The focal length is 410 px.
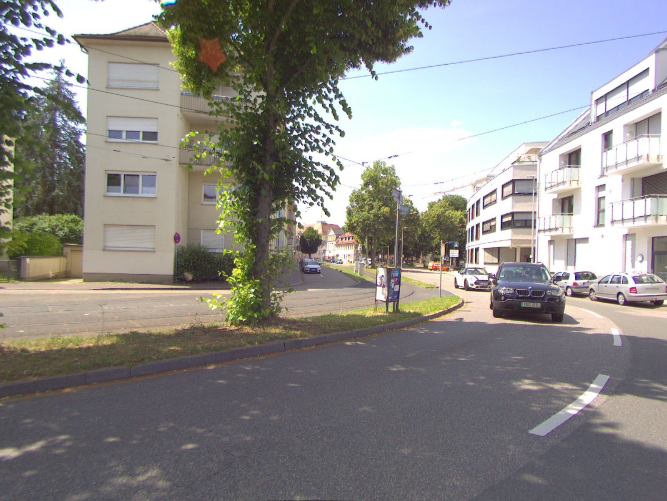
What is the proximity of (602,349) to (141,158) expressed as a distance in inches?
917

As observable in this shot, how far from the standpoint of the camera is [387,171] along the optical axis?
6924 cm

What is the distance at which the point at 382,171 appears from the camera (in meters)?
70.7

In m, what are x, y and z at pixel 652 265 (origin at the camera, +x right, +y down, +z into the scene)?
(17.05, 0.77, 23.07)

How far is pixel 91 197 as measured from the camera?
2288 centimetres

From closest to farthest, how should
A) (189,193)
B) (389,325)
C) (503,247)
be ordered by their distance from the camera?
(389,325), (189,193), (503,247)

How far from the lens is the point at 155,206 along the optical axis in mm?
23233

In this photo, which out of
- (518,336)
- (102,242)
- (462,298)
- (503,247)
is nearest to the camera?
(518,336)

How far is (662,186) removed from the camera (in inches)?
886

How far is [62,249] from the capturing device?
31.1 m

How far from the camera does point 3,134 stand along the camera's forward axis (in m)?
5.33

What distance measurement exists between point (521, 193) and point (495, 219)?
4.68 m

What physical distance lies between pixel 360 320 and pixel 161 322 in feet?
16.1

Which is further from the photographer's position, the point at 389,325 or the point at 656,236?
the point at 656,236

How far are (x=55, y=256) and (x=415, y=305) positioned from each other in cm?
2793

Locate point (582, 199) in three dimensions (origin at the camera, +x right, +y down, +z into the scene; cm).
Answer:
(1657, -329, 2846)

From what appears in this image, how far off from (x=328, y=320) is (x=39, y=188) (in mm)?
39974

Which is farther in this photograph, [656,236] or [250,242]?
[656,236]

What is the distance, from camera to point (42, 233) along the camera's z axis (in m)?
27.9

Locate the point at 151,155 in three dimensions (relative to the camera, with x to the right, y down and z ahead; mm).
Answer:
(-10594, -5290, 23242)

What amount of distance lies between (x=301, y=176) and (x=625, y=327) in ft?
28.5

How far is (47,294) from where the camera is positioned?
14.6 metres

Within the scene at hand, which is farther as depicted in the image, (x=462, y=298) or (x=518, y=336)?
(x=462, y=298)
